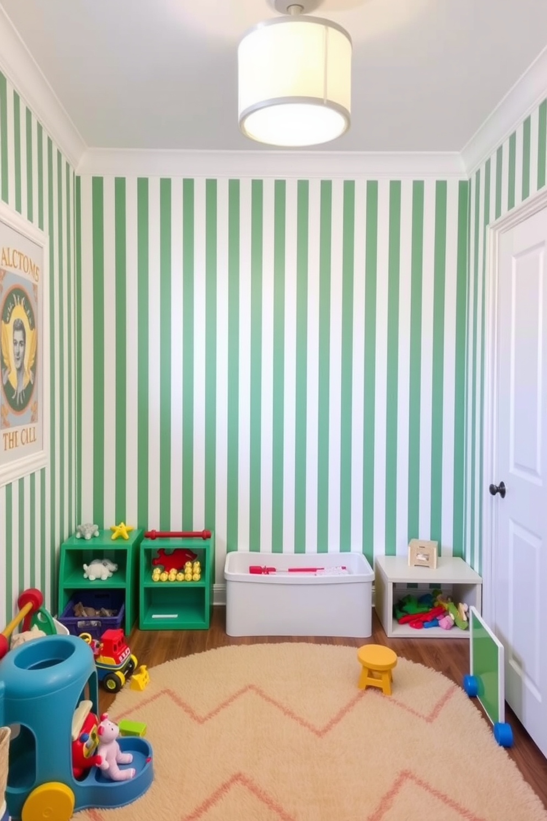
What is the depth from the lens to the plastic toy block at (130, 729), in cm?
197.7
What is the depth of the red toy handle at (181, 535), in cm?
308.2
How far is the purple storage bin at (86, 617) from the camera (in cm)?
282.6
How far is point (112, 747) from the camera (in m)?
1.780
